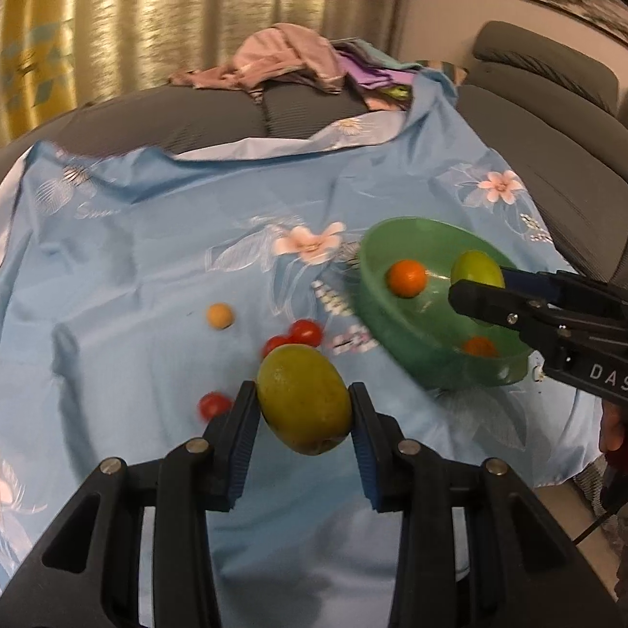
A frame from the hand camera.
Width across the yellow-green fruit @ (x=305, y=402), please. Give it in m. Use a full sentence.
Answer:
The width of the yellow-green fruit @ (x=305, y=402) is 0.032 m.
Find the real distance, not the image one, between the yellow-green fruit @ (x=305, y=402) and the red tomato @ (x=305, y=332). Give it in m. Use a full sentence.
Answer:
The Euclidean distance from the yellow-green fruit @ (x=305, y=402) to the red tomato @ (x=305, y=332) measures 0.168 m.
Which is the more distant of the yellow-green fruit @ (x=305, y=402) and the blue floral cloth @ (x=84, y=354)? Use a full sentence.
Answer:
Of the yellow-green fruit @ (x=305, y=402) and the blue floral cloth @ (x=84, y=354), the more distant from the viewpoint is the blue floral cloth.
